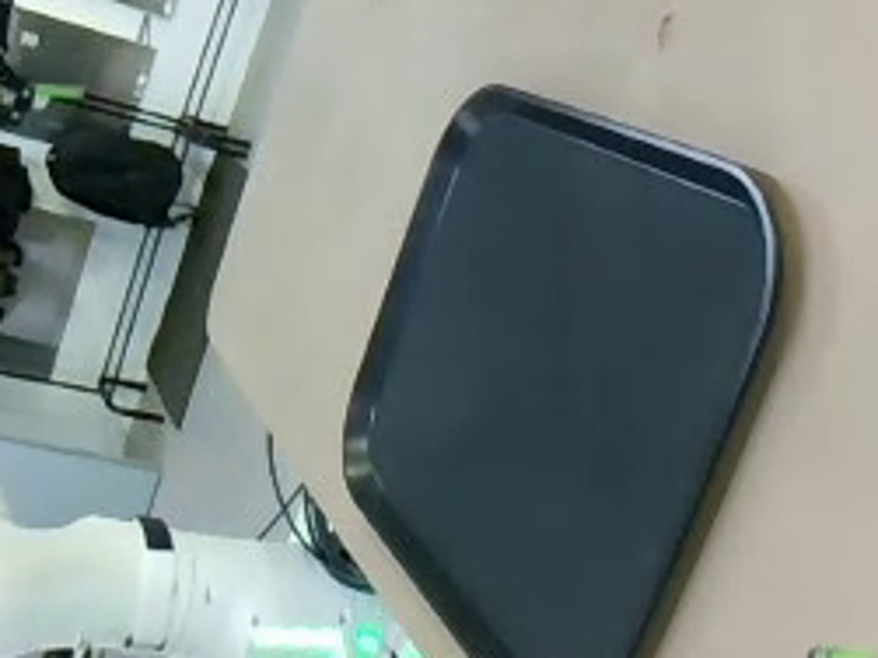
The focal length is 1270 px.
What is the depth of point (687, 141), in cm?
56.6
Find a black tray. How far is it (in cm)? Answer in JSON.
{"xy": [571, 327], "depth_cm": 61.6}
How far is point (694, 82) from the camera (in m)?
0.571
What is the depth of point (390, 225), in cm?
84.5
